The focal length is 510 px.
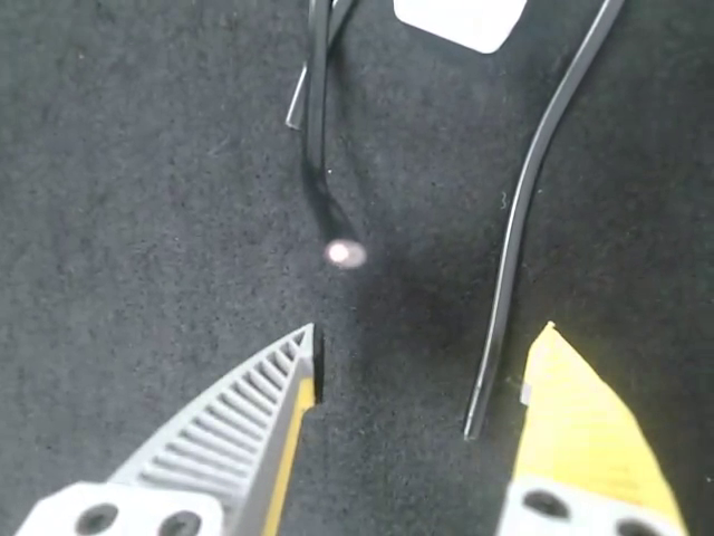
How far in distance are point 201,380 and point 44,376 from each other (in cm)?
4.8

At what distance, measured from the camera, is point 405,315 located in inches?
5.54

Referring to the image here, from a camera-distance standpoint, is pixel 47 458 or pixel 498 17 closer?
pixel 498 17

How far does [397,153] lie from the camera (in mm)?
136

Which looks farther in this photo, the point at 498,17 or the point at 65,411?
the point at 65,411

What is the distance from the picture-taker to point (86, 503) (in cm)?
7.1

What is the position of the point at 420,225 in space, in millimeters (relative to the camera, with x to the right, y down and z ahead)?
(20, -10, 138)

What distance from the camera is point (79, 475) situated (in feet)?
0.502

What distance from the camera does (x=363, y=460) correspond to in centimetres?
14.6

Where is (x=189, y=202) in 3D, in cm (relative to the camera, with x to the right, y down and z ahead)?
(-4.4, -1.6, 14.2)

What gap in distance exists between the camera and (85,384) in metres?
0.150

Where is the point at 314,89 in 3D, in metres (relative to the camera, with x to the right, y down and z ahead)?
(-0.008, -0.046, 0.135)

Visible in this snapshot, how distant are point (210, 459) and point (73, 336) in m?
0.087

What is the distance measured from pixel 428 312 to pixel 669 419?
0.234 feet

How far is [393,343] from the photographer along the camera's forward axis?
0.142 metres

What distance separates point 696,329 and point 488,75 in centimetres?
8.7

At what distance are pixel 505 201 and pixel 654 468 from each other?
7.4 cm

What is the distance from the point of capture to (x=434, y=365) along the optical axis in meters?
0.141

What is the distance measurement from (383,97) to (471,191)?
34 millimetres

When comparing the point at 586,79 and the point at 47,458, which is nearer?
the point at 586,79

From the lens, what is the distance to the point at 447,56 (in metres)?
0.133
